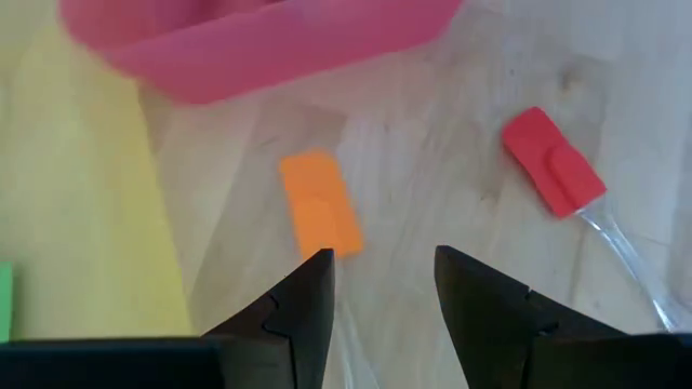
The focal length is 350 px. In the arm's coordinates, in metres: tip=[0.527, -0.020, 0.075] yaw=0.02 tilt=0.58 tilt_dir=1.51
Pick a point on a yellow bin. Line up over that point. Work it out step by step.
Yellow bin: pixel (88, 243)
Spot straight below the gripper: (361, 266)
Offset right in the picture ≈ -0.144 m
Offset up in the picture ≈ 0.012 m
Picture right, in the arm's axes = (cos(yaw), sin(yaw)) = (cos(0.02), sin(0.02)) = (1.000, 0.020)
Picture up, in the arm's axes = (-sin(yaw), cos(yaw)) = (-0.020, 1.000)
Move = offset right * picture right + offset up * picture up = -0.144 * (1.000, 0.020) + 0.012 * (-0.020, 1.000) = (-0.144, 0.009) m
Goal = tip + move = (0.527, -0.020) + (-0.144, 0.009) = (0.383, -0.011) m
Length of the move = sqrt((-0.144)^2 + 0.009^2) = 0.144 m
Lined up already (within 0.02 m)? 0.144 >= 0.02, so no
